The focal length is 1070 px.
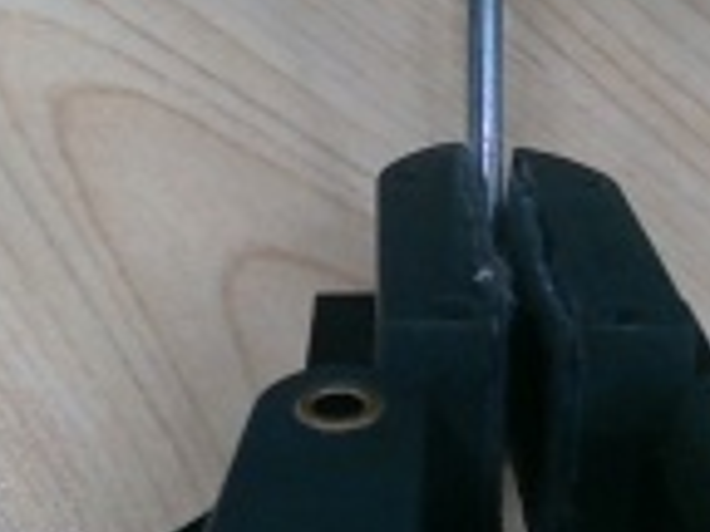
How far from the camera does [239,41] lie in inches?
5.05

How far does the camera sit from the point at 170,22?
0.129m

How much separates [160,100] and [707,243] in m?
0.064

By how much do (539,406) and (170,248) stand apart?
0.051 metres

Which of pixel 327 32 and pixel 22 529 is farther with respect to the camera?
pixel 327 32

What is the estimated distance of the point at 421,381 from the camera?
0.075m

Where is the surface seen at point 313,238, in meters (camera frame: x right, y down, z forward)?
(-0.004, -0.003, 0.116)

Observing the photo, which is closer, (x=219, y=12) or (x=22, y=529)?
(x=22, y=529)

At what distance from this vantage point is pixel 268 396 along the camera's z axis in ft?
0.237

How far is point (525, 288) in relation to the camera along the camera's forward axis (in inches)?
3.28

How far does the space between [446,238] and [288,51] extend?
0.172 feet

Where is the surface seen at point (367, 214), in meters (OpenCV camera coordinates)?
(0.001, -0.006, 0.118)

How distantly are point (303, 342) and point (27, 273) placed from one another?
3.0cm

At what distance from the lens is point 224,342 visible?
0.111 metres

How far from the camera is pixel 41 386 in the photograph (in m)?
0.108

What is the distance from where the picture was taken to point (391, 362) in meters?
0.075

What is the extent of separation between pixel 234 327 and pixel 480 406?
42 mm

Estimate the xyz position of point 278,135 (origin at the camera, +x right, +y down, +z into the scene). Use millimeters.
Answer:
(-9, -15, 122)

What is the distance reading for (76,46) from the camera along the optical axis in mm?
127
